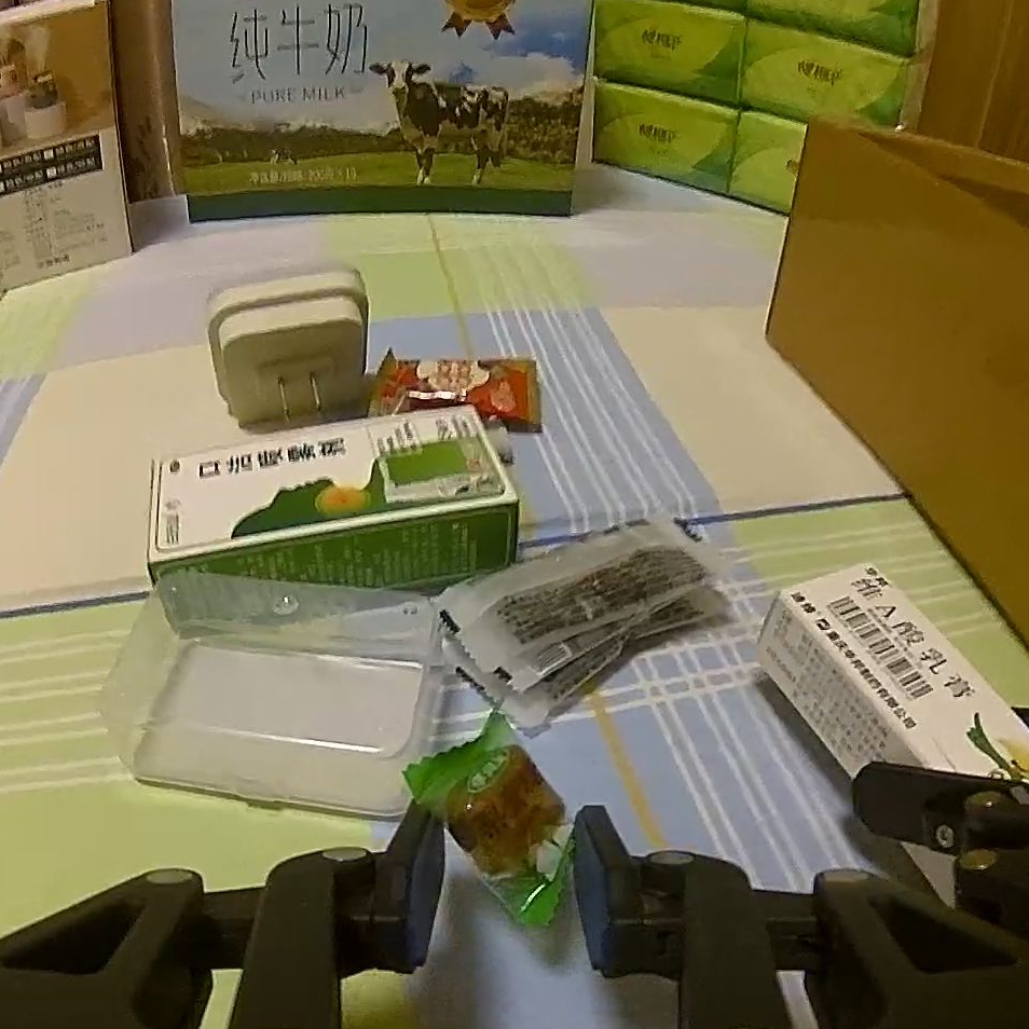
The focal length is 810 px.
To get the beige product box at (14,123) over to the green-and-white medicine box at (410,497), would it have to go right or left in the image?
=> Right.
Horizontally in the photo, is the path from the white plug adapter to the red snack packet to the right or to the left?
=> Right.
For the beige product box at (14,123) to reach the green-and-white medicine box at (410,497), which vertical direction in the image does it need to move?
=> Down.
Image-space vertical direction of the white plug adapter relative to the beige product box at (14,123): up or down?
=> Down.
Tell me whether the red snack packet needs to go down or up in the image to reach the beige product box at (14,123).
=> Up.
